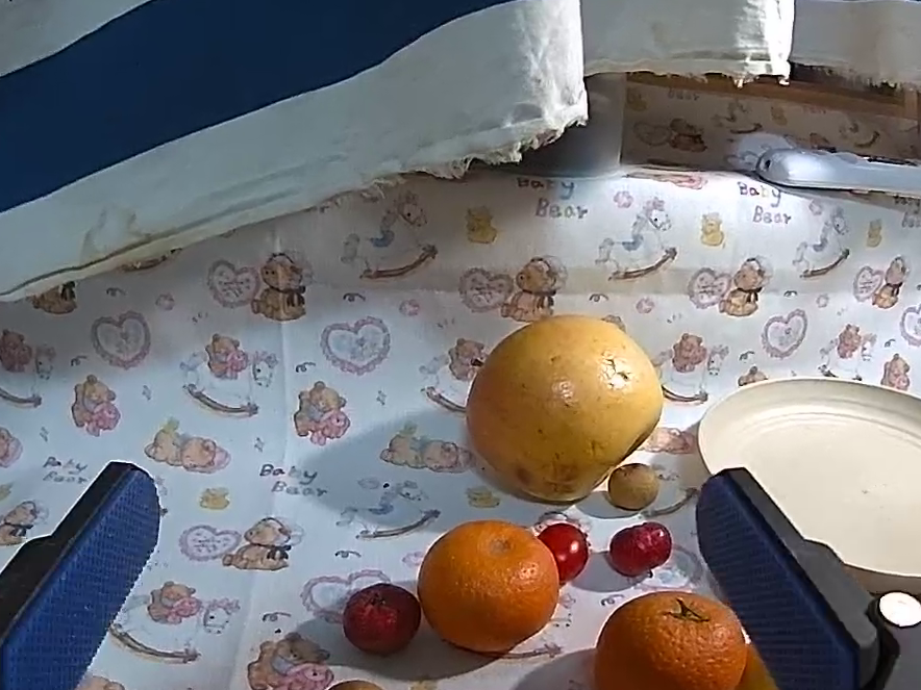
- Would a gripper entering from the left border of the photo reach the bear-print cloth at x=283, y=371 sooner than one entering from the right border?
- Yes
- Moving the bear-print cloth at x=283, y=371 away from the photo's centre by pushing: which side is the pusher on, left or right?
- Right
